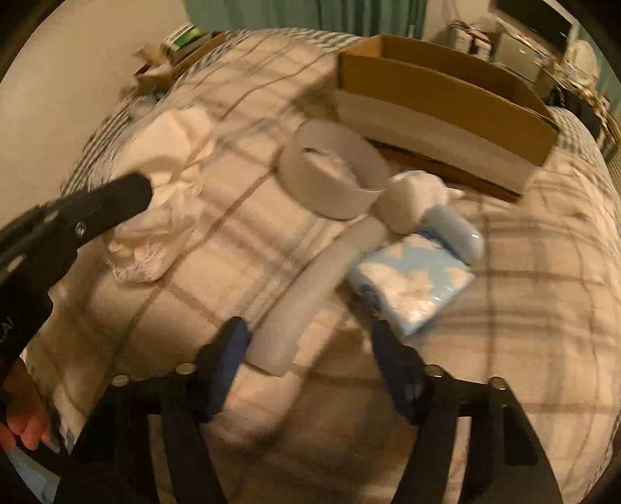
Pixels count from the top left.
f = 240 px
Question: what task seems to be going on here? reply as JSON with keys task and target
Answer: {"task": "picking up an object from the bed", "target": "likely the long pale tube-like item between the gripper fingers"}

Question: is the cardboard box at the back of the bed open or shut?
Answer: The cardboard box is open at the top.

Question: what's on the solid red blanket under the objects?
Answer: It's not solid red, it's beige plaid.

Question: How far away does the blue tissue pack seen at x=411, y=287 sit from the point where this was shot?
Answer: 12.5 centimeters

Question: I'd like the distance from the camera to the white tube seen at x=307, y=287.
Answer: 13.1 centimeters

